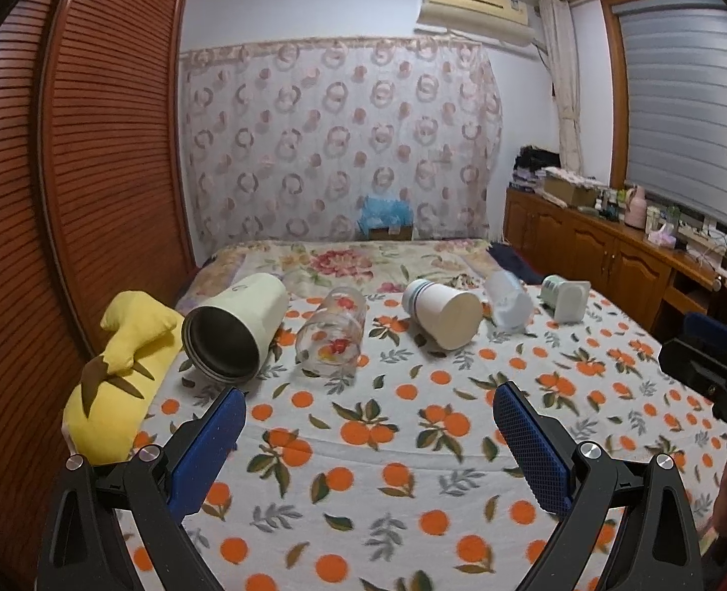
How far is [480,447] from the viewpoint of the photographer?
22.1cm

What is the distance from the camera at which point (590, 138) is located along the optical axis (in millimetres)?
1538

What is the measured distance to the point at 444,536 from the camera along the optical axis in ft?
0.509

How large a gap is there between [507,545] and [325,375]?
23.2 cm

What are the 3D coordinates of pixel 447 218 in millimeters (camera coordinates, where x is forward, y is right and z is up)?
(2202, 623, 573)

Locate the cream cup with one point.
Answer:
(236, 328)

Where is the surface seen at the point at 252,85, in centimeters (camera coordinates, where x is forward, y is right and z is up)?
(166.4, -76.9, 144.3)

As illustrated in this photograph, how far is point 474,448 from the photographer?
221mm

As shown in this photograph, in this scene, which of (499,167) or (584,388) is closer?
(584,388)

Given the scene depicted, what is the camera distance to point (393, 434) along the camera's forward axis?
24.0 centimetres

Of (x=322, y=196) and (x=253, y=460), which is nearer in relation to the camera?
(x=253, y=460)

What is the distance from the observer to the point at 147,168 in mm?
833

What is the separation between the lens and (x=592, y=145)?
154.2 cm

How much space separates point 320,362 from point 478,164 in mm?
2197

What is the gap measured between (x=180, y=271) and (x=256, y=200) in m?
1.075

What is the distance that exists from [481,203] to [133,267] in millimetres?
2207

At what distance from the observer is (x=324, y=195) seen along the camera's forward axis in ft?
6.837

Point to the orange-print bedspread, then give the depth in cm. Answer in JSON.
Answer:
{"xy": [371, 461], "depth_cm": 21.7}

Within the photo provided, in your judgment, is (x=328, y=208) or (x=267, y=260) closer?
(x=267, y=260)
